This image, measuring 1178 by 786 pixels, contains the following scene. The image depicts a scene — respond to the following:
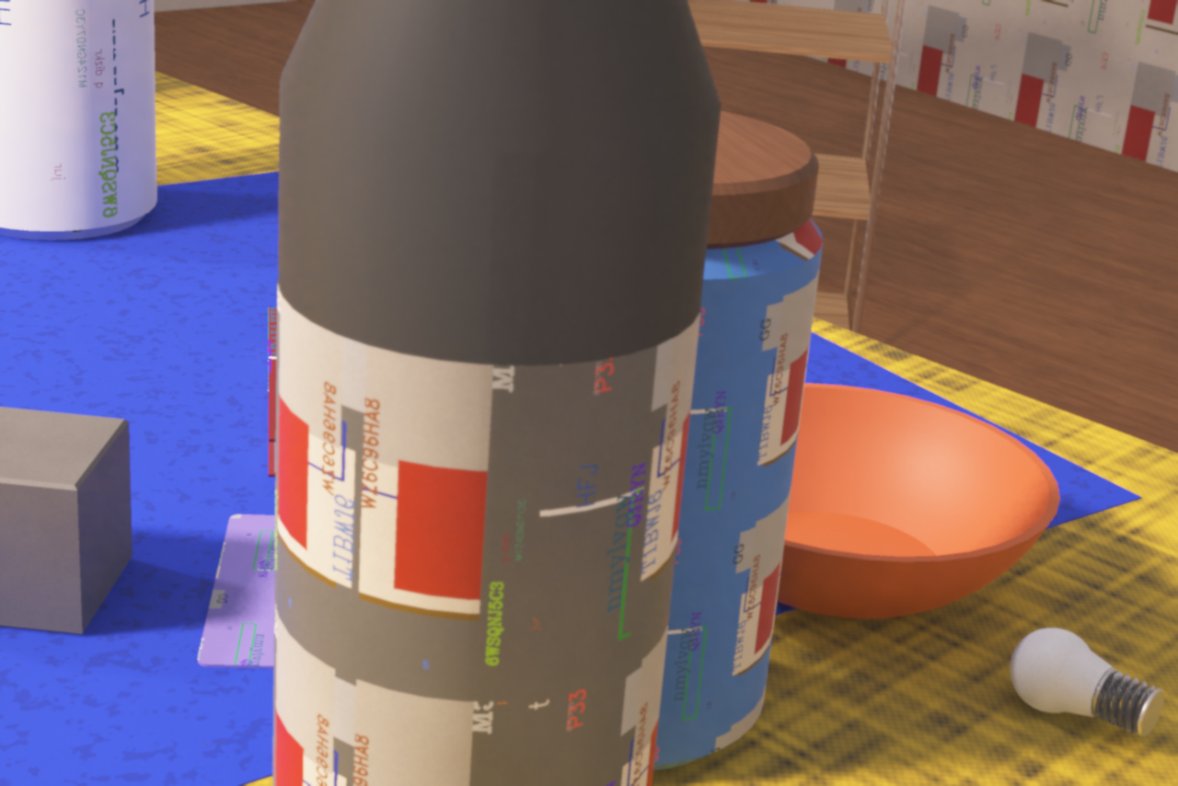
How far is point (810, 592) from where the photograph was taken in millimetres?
513

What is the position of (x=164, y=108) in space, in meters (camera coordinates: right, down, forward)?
(-0.223, -0.150, 0.988)

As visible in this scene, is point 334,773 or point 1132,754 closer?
point 334,773

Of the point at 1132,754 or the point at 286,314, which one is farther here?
the point at 1132,754

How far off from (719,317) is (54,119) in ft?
1.433

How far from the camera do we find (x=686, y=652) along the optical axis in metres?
0.444

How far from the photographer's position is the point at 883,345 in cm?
74.6

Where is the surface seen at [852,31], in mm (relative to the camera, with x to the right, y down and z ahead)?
(348, -477, 2482)

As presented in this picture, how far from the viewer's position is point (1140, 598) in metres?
0.566

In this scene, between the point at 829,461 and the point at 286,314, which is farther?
the point at 829,461

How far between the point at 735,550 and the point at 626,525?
0.116m

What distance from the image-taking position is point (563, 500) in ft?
1.041

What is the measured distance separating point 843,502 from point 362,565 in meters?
0.297

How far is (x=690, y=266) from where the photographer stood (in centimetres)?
32.0

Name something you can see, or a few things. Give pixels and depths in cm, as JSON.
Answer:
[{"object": "bulb", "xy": [1080, 682], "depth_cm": 48.9}]

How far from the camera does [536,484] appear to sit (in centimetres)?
31.4

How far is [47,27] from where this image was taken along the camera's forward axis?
0.745 meters

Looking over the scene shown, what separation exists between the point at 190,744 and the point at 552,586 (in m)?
0.172
